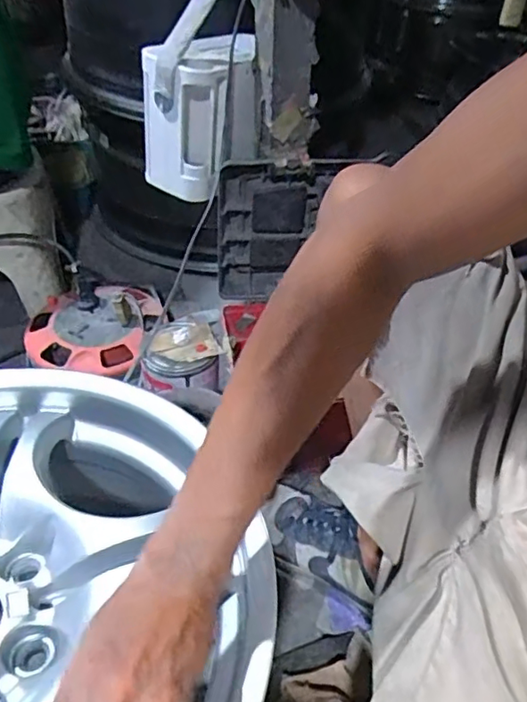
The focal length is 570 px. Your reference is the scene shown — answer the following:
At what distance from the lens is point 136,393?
0.550 metres

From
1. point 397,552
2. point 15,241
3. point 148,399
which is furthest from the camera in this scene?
point 15,241

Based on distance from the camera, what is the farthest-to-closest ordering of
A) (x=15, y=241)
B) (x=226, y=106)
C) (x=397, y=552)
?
1. (x=15, y=241)
2. (x=226, y=106)
3. (x=397, y=552)

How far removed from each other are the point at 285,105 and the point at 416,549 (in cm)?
50.4

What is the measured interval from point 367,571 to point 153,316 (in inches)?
18.83

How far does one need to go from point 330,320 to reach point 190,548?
0.548ft

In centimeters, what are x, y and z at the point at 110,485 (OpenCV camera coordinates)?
(-16.5, 14.6, 62.6)

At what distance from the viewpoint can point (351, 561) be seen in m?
0.598

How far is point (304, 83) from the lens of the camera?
64.7 centimetres

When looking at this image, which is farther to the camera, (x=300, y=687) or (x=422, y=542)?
(x=300, y=687)

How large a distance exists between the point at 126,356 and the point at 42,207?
26.3 cm

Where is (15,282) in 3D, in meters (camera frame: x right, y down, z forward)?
(-0.369, -0.102, 0.879)

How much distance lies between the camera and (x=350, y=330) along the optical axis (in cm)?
34.4

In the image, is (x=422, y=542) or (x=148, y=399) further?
(x=148, y=399)

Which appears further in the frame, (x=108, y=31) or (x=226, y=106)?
(x=108, y=31)

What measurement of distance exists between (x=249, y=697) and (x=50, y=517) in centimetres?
22.7

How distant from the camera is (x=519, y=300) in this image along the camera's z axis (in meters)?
0.454

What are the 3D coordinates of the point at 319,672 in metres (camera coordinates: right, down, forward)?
(0.057, 0.324, 0.565)

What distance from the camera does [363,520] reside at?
0.481m

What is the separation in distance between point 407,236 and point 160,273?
817 mm

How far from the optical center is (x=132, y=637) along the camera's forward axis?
0.333 metres

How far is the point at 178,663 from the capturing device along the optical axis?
32.9 centimetres

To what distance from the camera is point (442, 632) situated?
1.196 ft
